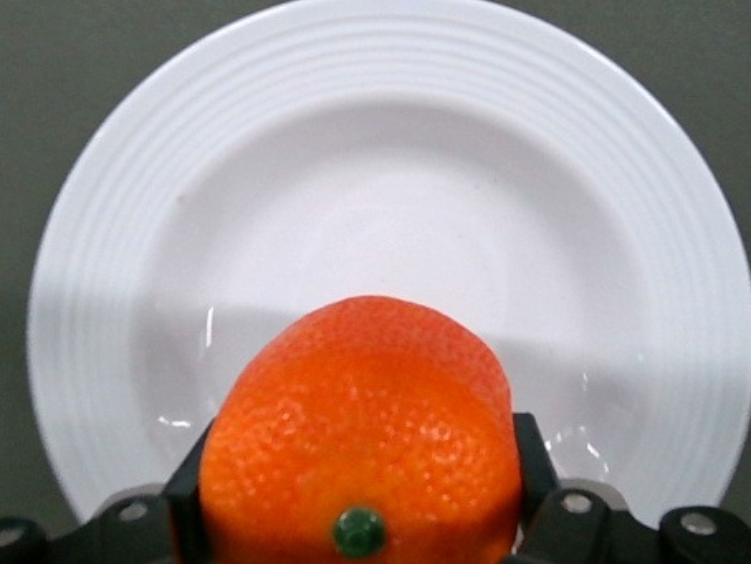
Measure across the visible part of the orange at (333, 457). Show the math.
Real size ≈ 5.8 cm
Edge pixels: (204, 457), (516, 457)
Size in pixels = 516 - 204 = 312 px
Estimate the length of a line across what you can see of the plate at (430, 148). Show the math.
Real size ≈ 21.5 cm
Edge pixels: (41, 252), (745, 258)
Size in pixels = √((745 - 41)² + (258 - 252)²) = 704 px
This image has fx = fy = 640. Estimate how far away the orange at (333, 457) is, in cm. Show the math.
Distance from the camera = focal length · real size / size in pixels = 640 · 5.8 / 312 = 11.9 cm
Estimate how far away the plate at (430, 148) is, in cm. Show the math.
Distance from the camera = focal length · real size / size in pixels = 640 · 21.5 / 704 = 19.5 cm
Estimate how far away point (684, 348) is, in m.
0.202
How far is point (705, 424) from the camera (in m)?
0.203
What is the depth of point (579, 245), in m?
0.208
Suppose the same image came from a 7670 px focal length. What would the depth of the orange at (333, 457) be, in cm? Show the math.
Distance from the camera = focal length · real size / size in pixels = 7670 · 5.8 / 312 = 142.6 cm
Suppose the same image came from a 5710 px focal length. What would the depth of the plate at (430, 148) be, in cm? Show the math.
Distance from the camera = focal length · real size / size in pixels = 5710 · 21.5 / 704 = 174.4 cm
